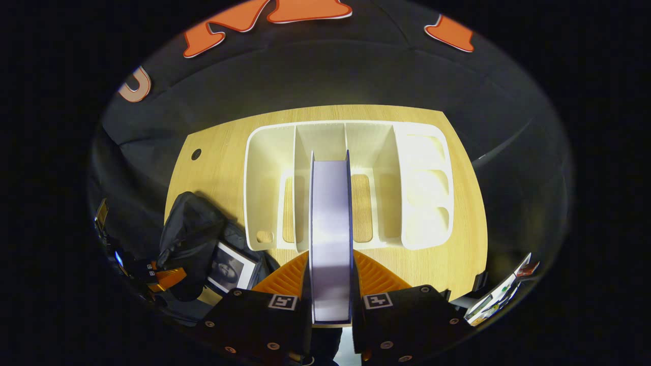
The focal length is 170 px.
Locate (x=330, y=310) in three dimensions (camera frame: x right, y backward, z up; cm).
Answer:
(0.2, -9.4, -11.0)

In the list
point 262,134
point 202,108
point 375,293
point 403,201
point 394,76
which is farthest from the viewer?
point 202,108

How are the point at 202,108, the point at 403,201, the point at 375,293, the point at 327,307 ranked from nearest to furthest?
the point at 375,293 → the point at 327,307 → the point at 403,201 → the point at 202,108

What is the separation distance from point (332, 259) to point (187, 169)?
665mm

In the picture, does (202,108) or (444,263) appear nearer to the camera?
(444,263)

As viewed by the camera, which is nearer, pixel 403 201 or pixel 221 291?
pixel 403 201

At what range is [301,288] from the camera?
8.3 cm

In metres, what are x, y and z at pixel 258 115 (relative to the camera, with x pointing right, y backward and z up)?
(-0.249, -0.498, 0.293)

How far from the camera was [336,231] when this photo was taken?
0.389 feet

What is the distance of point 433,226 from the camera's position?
8.47 inches

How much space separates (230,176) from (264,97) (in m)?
0.29

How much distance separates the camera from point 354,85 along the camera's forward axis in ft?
1.20

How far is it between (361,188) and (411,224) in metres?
0.17

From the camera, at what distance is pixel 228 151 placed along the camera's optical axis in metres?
0.46

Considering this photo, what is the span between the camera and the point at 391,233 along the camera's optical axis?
26.7cm

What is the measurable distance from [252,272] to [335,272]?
29.8 centimetres

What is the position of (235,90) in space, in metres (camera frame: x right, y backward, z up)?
(-0.262, -0.332, 0.315)

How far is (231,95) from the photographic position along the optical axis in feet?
1.15

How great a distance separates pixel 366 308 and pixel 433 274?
15.04 inches

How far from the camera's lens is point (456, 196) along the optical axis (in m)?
0.35

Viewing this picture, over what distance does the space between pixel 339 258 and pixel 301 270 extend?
0.03 metres

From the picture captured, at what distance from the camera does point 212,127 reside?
513 mm
